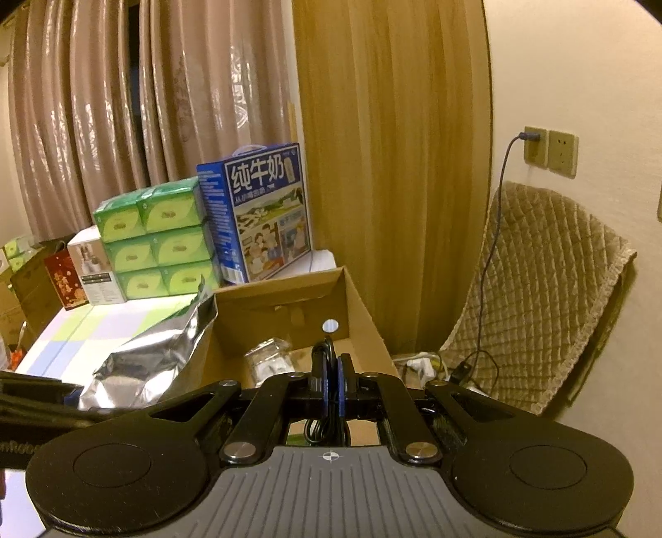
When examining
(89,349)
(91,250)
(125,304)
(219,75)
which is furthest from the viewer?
(219,75)

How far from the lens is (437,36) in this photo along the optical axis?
546 millimetres

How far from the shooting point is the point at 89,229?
62.3 cm

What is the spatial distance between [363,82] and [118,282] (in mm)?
757

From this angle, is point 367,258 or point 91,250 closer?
point 91,250

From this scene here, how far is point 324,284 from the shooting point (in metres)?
0.440

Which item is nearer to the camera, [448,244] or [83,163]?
[448,244]

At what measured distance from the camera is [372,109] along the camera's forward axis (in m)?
0.637

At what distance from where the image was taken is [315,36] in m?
0.531

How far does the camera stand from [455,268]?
35.28 inches

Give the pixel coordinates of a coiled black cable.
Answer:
[327, 352]

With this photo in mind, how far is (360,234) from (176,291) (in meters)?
0.481

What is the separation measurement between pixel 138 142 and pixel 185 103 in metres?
0.317

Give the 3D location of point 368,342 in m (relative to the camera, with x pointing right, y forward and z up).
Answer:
(0.046, 0.362, -0.065)

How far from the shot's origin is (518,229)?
60.8 centimetres

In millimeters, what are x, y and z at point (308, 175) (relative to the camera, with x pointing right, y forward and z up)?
(-50, 702, 264)

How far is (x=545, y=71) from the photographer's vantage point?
0.420 metres

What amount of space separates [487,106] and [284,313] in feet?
2.434
